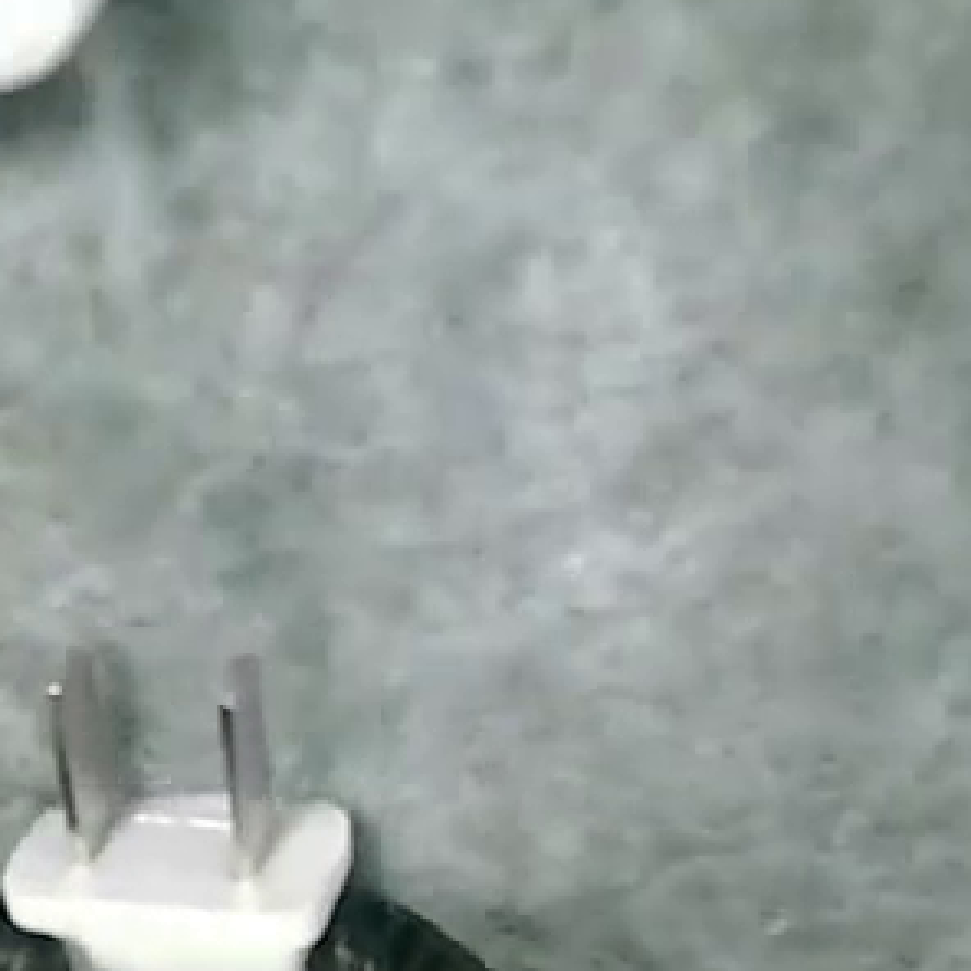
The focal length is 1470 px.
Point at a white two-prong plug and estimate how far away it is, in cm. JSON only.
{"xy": [185, 900], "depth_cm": 10.8}
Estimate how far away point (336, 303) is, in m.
0.097
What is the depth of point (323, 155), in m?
0.093
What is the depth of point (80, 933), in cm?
10.9
